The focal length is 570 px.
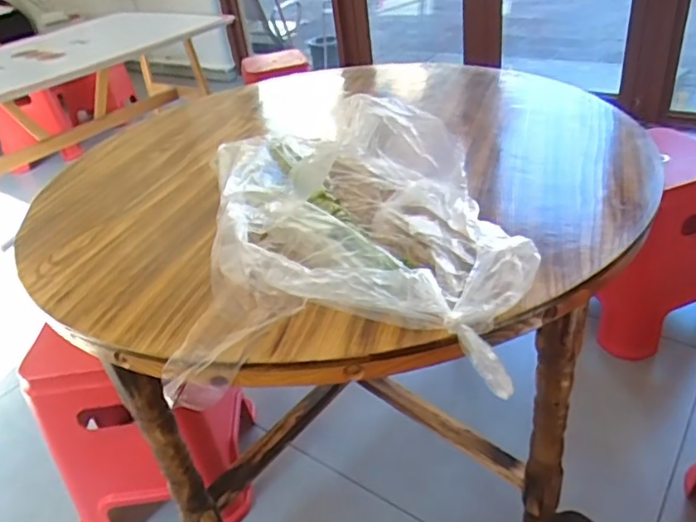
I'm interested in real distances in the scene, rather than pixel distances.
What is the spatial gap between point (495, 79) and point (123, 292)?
0.905m

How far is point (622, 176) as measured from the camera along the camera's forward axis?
843 mm

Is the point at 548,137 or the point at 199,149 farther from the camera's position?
the point at 199,149

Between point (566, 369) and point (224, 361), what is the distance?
0.492 meters

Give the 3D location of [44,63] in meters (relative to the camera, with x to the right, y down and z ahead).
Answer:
(-0.941, -0.613, 1.769)

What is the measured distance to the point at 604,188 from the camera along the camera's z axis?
2.675ft

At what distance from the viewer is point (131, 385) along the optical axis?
77.1cm

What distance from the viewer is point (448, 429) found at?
3.755 ft

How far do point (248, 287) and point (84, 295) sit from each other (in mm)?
248

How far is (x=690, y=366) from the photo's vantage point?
4.953 feet

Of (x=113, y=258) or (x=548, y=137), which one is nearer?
(x=113, y=258)

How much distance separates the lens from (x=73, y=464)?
1.108 meters

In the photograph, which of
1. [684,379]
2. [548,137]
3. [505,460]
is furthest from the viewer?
[684,379]

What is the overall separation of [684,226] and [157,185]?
3.831 feet

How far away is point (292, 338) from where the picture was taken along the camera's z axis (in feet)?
2.105

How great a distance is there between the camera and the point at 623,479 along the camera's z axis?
139.8cm

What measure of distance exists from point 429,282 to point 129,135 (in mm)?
832

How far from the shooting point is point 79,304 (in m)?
0.733

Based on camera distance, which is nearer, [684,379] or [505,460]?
[505,460]

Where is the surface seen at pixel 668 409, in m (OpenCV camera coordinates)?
(0.824, 0.383, 1.468)

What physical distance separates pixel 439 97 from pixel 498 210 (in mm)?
503

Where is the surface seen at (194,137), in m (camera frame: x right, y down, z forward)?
(-0.325, -0.262, 1.206)

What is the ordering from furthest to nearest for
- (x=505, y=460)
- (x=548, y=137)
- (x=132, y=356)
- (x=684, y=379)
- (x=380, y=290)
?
(x=684, y=379) → (x=505, y=460) → (x=548, y=137) → (x=132, y=356) → (x=380, y=290)
